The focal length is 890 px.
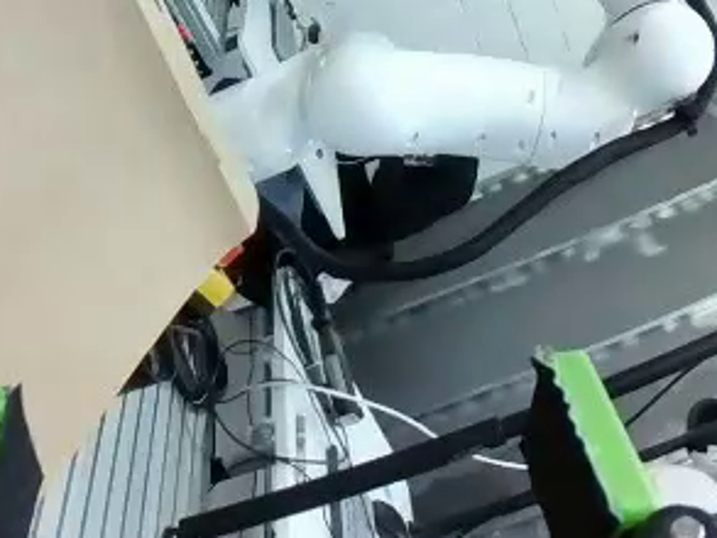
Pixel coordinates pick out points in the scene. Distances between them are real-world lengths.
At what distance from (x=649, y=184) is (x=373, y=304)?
1277 mm

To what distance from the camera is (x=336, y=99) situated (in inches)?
33.36

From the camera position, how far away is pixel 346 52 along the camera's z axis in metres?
0.847

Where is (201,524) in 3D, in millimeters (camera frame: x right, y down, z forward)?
(-123, 212, 702)

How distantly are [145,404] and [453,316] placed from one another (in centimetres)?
262.2

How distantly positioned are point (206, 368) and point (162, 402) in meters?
0.128

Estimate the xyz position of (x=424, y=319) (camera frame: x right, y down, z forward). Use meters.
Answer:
(0.270, 0.205, 3.596)

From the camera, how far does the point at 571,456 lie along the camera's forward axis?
0.128m

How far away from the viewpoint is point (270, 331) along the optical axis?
123.4cm

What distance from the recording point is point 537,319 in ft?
11.022

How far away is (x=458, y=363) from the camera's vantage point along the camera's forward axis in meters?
3.347

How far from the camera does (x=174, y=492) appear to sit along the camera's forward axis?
962mm

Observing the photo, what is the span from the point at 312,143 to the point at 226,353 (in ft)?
1.355

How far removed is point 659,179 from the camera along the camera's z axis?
3617 mm

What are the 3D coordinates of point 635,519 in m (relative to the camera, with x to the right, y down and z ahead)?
(0.035, 0.032, 0.105)

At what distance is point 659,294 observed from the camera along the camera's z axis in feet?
10.426

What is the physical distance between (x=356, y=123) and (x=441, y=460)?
1.154 feet
